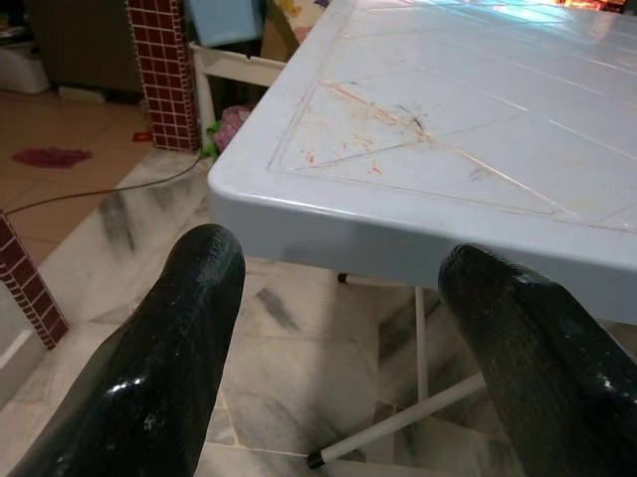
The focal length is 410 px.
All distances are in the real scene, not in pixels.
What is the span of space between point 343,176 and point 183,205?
45.55 inches

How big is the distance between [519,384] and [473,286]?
1.01 inches

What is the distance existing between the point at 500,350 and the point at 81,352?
40.66 inches

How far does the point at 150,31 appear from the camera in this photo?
49.98 inches

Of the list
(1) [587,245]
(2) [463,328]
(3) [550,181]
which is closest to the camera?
(2) [463,328]

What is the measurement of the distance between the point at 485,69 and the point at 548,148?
173mm

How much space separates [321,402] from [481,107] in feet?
2.356

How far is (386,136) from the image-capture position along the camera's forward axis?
278mm

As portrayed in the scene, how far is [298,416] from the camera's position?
0.841m

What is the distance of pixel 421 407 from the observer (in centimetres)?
75.2

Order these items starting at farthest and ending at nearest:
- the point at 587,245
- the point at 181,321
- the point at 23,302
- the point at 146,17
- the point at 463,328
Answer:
the point at 146,17
the point at 23,302
the point at 587,245
the point at 463,328
the point at 181,321

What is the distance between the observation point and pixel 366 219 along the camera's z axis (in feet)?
0.687

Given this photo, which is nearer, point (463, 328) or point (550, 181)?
point (463, 328)

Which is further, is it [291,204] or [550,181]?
[550,181]

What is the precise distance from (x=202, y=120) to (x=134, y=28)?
355 mm

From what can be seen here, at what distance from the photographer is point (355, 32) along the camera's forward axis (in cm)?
47.7

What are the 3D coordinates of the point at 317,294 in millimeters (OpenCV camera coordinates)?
(-17, 150, 1069)

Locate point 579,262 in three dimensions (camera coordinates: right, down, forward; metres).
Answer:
(0.131, 0.012, 0.204)

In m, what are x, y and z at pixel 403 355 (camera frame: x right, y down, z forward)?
(0.192, 0.280, 0.960)

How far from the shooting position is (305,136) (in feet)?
0.872

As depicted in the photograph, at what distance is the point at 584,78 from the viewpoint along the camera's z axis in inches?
17.03

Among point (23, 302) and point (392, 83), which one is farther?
point (23, 302)

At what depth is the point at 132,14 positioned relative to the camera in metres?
1.245
